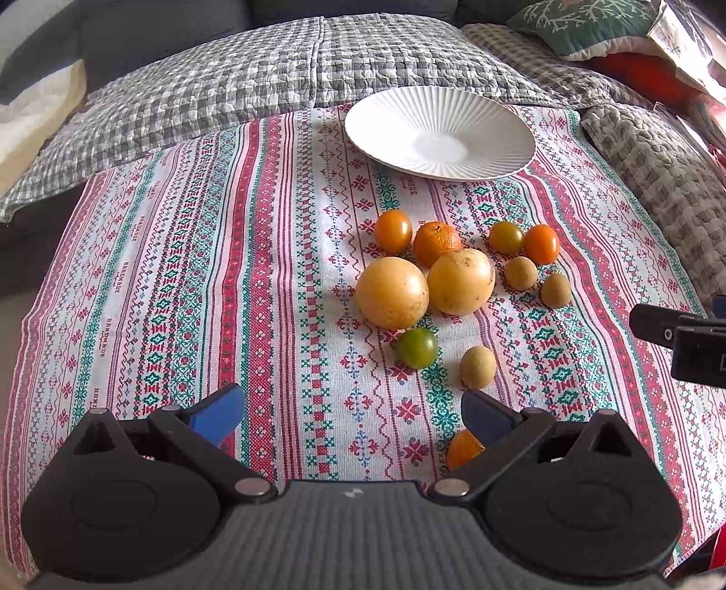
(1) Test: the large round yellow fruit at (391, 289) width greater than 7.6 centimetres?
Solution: Nope
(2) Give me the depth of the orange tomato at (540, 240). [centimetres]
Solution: 25.3
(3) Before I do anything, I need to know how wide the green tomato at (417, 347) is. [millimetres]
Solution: 29
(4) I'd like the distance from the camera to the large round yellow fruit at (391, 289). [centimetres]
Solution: 21.9
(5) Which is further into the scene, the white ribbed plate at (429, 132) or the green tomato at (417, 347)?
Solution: white ribbed plate
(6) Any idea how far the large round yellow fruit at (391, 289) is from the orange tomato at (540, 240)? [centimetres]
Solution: 14.7
